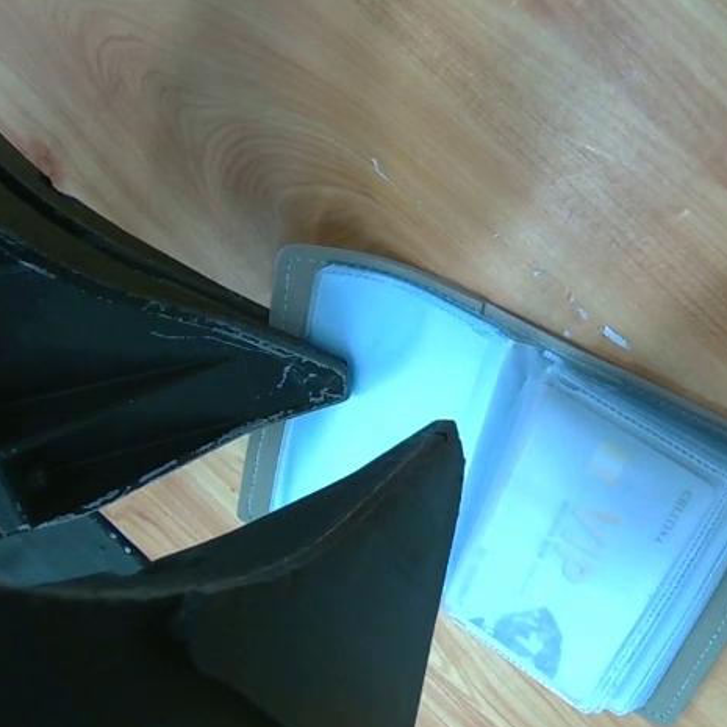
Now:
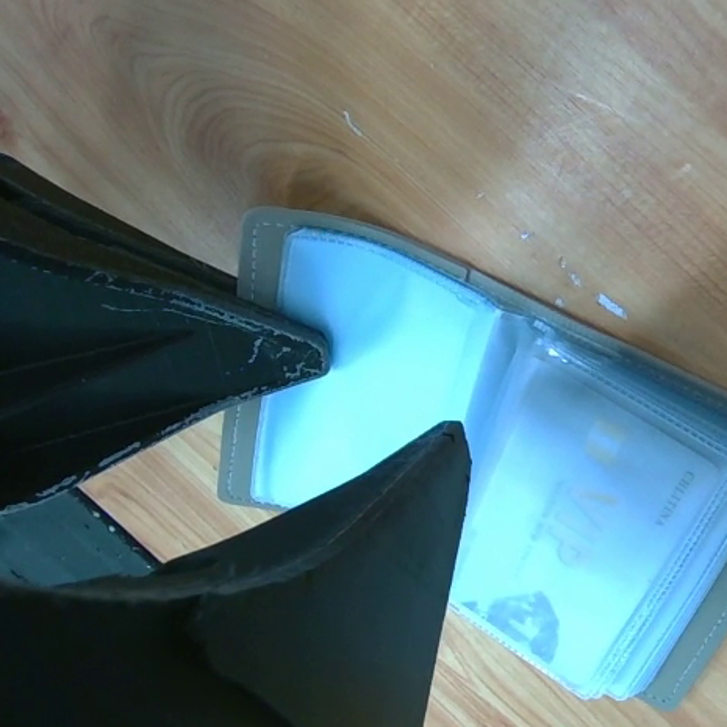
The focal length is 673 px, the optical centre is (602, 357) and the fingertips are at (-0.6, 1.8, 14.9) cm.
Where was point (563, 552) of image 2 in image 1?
[568, 569]
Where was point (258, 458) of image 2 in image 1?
[278, 480]
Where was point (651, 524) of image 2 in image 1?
[650, 541]
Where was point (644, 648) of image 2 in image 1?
[644, 662]
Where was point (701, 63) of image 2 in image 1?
[698, 121]
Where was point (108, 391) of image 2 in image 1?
[151, 412]
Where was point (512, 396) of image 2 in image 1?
[522, 420]
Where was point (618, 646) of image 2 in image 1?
[618, 660]
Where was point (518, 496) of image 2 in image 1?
[526, 515]
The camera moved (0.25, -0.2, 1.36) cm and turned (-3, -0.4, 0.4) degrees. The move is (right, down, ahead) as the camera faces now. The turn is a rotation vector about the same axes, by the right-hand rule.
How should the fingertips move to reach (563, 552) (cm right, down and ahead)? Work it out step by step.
In image 1: (568, 569)
Lens distortion: small
Without the rotation = (568, 569) rotated by (3, 0.4, -0.4) degrees = (575, 531)
Parallax in y = 531 - 552 = -21 px
Pixels from centre = 531 - 357 = 174 px
Depth = (focal length * move down - pixels from centre * move ahead) / parallax = (673 * (-0.2) - 174 * 1.36) / (-21) = (-134.6 - 236.64) / (-21) = -371.24 / (-21) = 17.7 cm
Right of the camera = (x - centre x) * depth / focal length = (563 - 602) * 17.7 / 673 = -1.0 cm
Down from the camera = (y - centre y) * depth / focal length = (552 - 357) * 17.7 / 673 = 5.1 cm
Offset = (right, down, depth) - fingertips = (-1.0, 5.1, 17.7) - (-0.6, 1.8, 14.9) = (-0.4, 3.3, 2.8) cm
Between the fingers? no
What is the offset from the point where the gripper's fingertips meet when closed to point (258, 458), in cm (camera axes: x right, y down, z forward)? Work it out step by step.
In image 1: (278, 480)
Lens distortion: small
Without the rotation = (278, 480) rotated by (3, 0.4, -0.4) degrees = (287, 446)
Parallax in x = 287 - 258 = 29 px
Pixels from centre = 287 - 602 = -315 px
Depth = (focal length * move right - pixels from centre * move ahead) / parallax = (673 * 0.25 - (-315) * 1.36) / 29 = (168.25 - (-428.4)) / 29 = 596.65 / 29 = 20.6 cm
Right of the camera = (x - centre x) * depth / focal length = (258 - 602) * 20.6 / 673 = -10.5 cm
Down from the camera = (y - centre y) * depth / focal length = (458 - 357) * 20.6 / 673 = 3.1 cm
Offset = (right, down, depth) - fingertips = (-10.5, 3.1, 20.6) - (-0.6, 1.8, 14.9) = (-9.9, 1.3, 5.7) cm
Between the fingers? no
